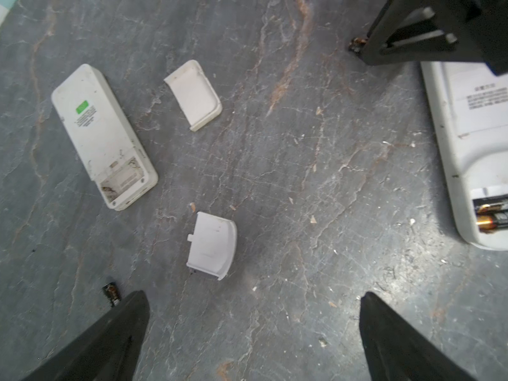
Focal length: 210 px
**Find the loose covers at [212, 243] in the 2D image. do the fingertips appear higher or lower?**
lower

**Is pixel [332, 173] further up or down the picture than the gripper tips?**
up

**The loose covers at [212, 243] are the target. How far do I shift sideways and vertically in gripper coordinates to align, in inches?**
left by 1.3, down by 1.8

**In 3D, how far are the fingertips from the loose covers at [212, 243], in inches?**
4.2

